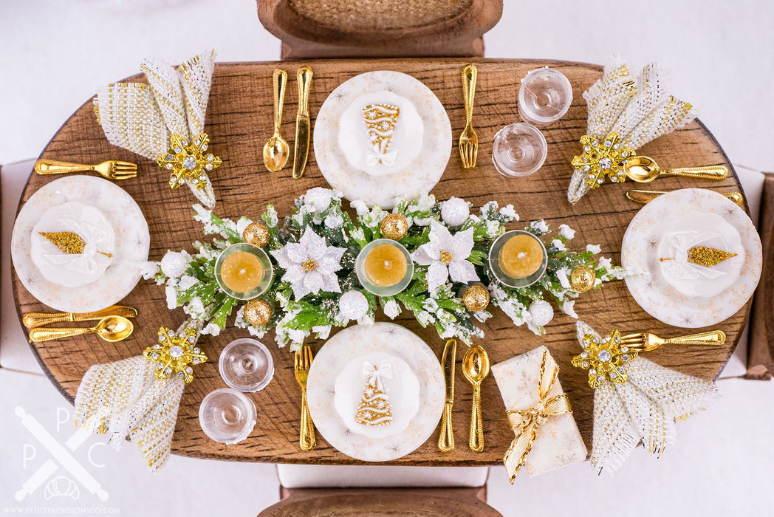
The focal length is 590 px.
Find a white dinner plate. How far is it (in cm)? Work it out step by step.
Location: (364, 346)
Opposite edges: (331, 338), (421, 443)
Apparent span = √((421 - 331)² + (443 - 338)²) = 138 px
Real span ≈ 2.6 cm
Distance from the camera = focal length × real span / apparent span = 590 × 2.6 / 138 = 11.1 cm
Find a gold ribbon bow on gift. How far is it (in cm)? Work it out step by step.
Location: (533, 419)
Opposite edges: (509, 480), (558, 367)
Apparent span = √((558 - 509)² + (480 - 367)²) = 123 px
Real span ≈ 2.3 cm
Distance from the camera = focal length × real span / apparent span = 590 × 2.3 / 123 = 11.0 cm
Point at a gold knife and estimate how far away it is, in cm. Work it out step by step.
Location: (656, 193)
Opposite edges: (626, 195), (744, 198)
Apparent span = √((744 - 626)² + (198 - 195)²) = 118 px
Real span ≈ 2.2 cm
Distance from the camera = focal length × real span / apparent span = 590 × 2.2 / 118 = 11.0 cm
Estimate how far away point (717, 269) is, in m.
0.109
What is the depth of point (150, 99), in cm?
11.0
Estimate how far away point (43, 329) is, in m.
0.113
